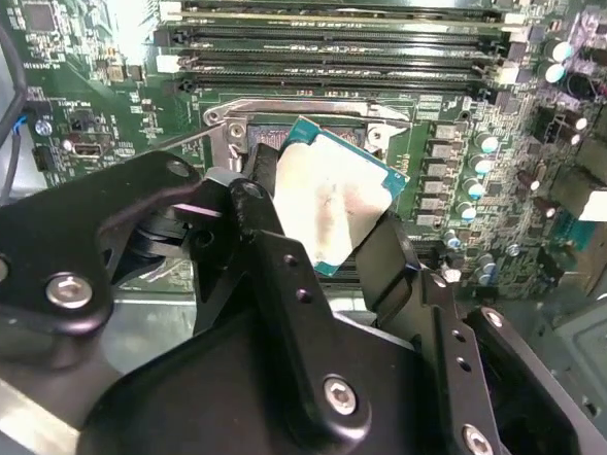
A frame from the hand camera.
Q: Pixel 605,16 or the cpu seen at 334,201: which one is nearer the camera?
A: The cpu seen at 334,201
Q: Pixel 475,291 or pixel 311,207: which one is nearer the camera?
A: Pixel 311,207
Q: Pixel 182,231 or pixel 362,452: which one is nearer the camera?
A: Pixel 362,452
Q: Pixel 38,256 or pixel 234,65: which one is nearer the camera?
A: Pixel 38,256
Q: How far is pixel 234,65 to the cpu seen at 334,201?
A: 9.1 cm
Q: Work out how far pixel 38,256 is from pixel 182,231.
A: 4.8 cm
